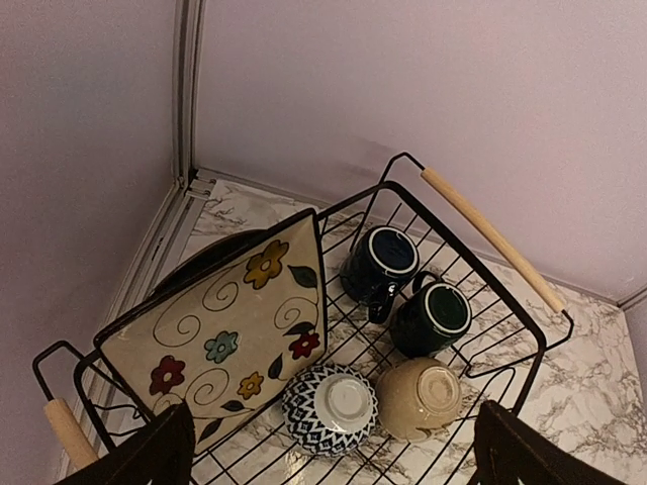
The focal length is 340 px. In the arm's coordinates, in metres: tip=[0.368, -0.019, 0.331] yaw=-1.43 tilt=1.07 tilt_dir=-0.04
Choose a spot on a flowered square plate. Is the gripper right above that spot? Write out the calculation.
Flowered square plate: at (218, 343)
Going straight down, the gripper lands at: (253, 448)
Offset right in the image ≈ -0.045 m
Offset up in the image ≈ 0.086 m
Image right, in the arm's axes = (cos(yaw), sin(yaw)) = (cos(-1.43), sin(-1.43)) = (0.140, -0.990)
Image up, in the arm's axes = (-sin(yaw), cos(yaw)) = (0.990, 0.140)
Move = offset right × image right + offset up × image up = -0.045 × (0.140, -0.990) + 0.086 × (0.990, 0.140) = (0.079, 0.057) m
Goal = tip + move = (0.368, -0.019) + (0.079, 0.057) = (0.447, 0.038) m
Distance to move = √(0.079² + 0.057²) = 0.097 m
Lined up (within 0.02 m)? 0.097 ≥ 0.02, so no
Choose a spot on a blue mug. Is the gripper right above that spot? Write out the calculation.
Blue mug: at (380, 265)
Going straight down, the gripper lands at: (253, 448)
Offset right in the image ≈ 0.129 m
Offset up in the image ≈ 0.209 m
Image right, in the arm's axes = (cos(yaw), sin(yaw)) = (cos(-1.43), sin(-1.43)) = (0.140, -0.990)
Image up, in the arm's axes = (-sin(yaw), cos(yaw)) = (0.990, 0.140)
Move = offset right × image right + offset up × image up = 0.129 × (0.140, -0.990) + 0.209 × (0.990, 0.140) = (0.225, -0.098) m
Goal = tip + move = (0.368, -0.019) + (0.225, -0.098) = (0.593, -0.117) m
Distance to move = √(0.225² + (-0.098)²) = 0.245 m
Lined up (within 0.02 m)? 0.245 ≥ 0.02, so no
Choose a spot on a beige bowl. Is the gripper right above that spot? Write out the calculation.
Beige bowl: at (419, 393)
Going straight down, the gripper lands at: (253, 448)
Offset right in the image ≈ 0.175 m
Offset up in the image ≈ 0.059 m
Image right, in the arm's axes = (cos(yaw), sin(yaw)) = (cos(-1.43), sin(-1.43)) = (0.140, -0.990)
Image up, in the arm's axes = (-sin(yaw), cos(yaw)) = (0.990, 0.140)
Move = offset right × image right + offset up × image up = 0.175 × (0.140, -0.990) + 0.059 × (0.990, 0.140) = (0.083, -0.165) m
Goal = tip + move = (0.368, -0.019) + (0.083, -0.165) = (0.451, -0.184) m
Distance to move = √(0.083² + (-0.165)²) = 0.185 m
Lined up (within 0.02 m)? 0.185 ≥ 0.02, so no
